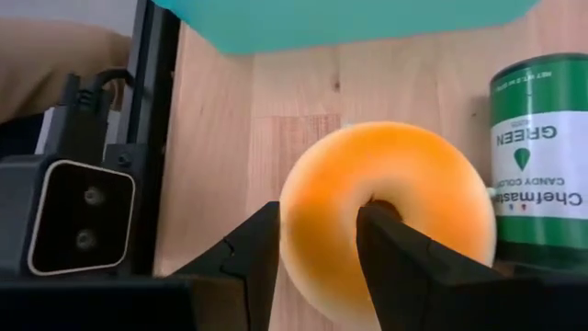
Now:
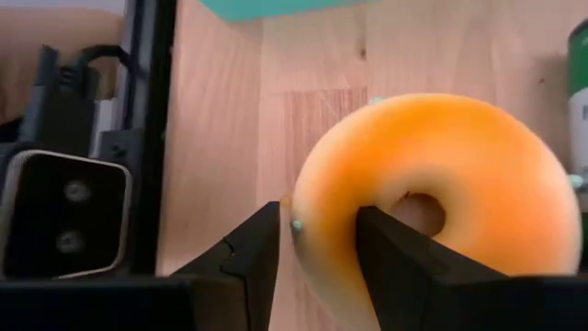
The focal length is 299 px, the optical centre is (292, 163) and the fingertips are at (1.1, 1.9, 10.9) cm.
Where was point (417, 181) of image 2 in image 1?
[380, 190]
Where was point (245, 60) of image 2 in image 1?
[239, 87]
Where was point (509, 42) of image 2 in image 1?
[451, 83]
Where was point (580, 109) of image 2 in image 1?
[495, 138]
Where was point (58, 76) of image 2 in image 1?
[78, 97]
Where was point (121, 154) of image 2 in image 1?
[127, 164]
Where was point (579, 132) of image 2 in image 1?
[495, 155]
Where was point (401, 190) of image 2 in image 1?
[364, 198]
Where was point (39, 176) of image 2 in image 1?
[65, 182]
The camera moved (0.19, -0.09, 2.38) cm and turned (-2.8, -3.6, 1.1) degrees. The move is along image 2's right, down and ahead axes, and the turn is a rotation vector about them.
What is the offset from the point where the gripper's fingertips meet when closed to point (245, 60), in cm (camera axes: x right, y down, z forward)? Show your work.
Match in image 1: (239, 87)
Lens distortion: small
Corrected for the turn = (239, 87) rotated by (2.8, 3.6, -1.1) degrees = (256, 73)
Disparity in y = 73 − 60 = 13 px
Pixels from centre = 73 − 163 = -90 px
Depth = (focal length × move down − pixels from centre × move ahead) ÷ disparity = (299 × (-0.09) − (-90) × 2.38) ÷ 13 = (-26.91 − (-214.2)) ÷ 13 = 187.29 ÷ 13 = 14.4 cm
Right of the camera = (x − centre x) × depth ÷ focal length = (245 − 292) × 14.4 ÷ 299 = -2.3 cm
Down from the camera = (y − centre y) × depth ÷ focal length = (60 − 163) × 14.4 ÷ 299 = -5.0 cm
Offset = (right, down, depth) − fingertips = (-2.3, -5.0, 14.4) − (1.1, 1.9, 10.9) = (-3.4, -6.9, 3.5) cm
Between the fingers? no
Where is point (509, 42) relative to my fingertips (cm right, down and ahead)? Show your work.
Match in image 1: (451, 83)
Lens distortion: small
Corrected for the turn = (451, 83) rotated by (2.8, 3.6, -1.1) degrees = (477, 60)
Disparity in x = 477 − 509 = -32 px
Pixels from centre = 477 − 292 = 185 px
Depth = (focal length × move right − pixels from centre × move ahead) ÷ disparity = (299 × 0.19 − 185 × 2.38) ÷ (-32) = (56.81 − 440.3) ÷ (-32) = -383.49 ÷ (-32) = 12.0 cm
Right of the camera = (x − centre x) × depth ÷ focal length = (509 − 292) × 12.0 ÷ 299 = 8.7 cm
Down from the camera = (y − centre y) × depth ÷ focal length = (42 − 163) × 12.0 ÷ 299 = -4.9 cm
Offset = (right, down, depth) − fingertips = (8.7, -4.9, 12.0) − (1.1, 1.9, 10.9) = (7.6, -6.8, 1.1) cm
Between the fingers? no
